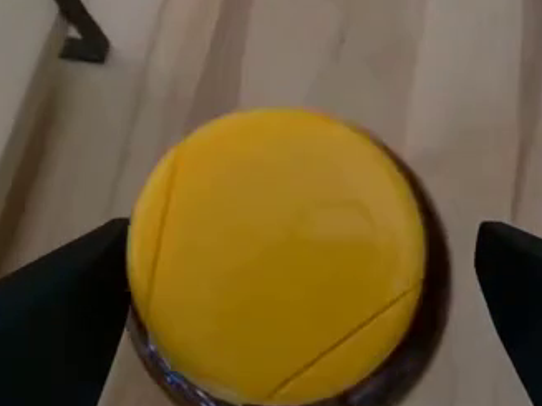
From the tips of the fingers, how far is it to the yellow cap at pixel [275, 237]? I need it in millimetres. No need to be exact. around 28 millimeters
